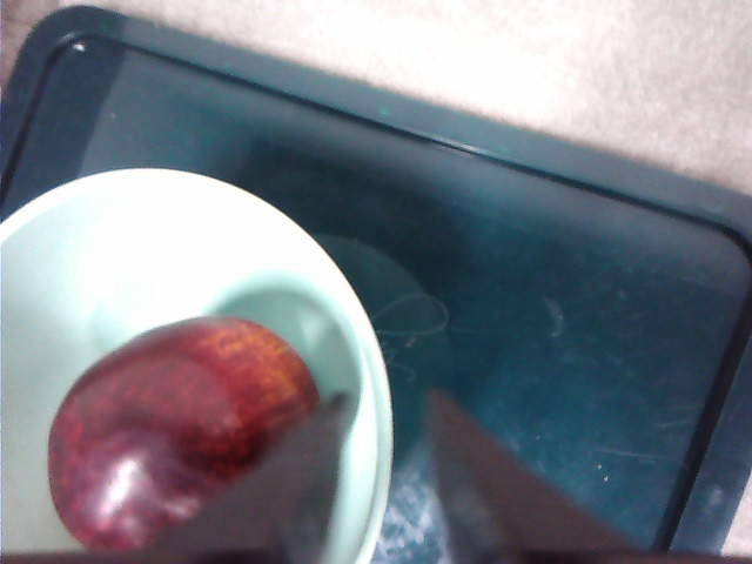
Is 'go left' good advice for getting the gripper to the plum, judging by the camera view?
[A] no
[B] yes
B
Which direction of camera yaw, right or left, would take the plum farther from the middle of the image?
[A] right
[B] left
A
